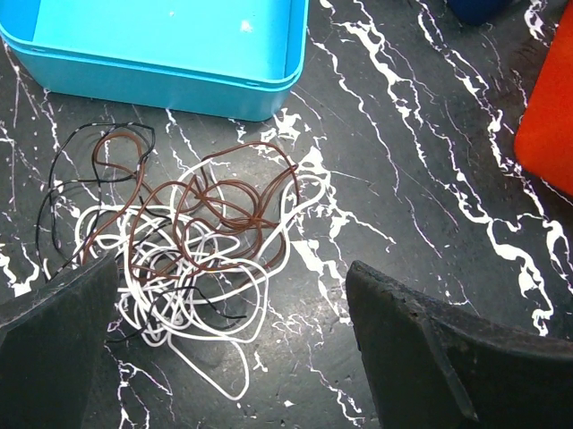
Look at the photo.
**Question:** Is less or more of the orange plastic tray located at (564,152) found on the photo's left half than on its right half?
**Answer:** less

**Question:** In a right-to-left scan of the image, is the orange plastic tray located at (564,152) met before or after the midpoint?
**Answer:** before

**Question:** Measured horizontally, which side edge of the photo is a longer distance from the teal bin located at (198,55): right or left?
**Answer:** right

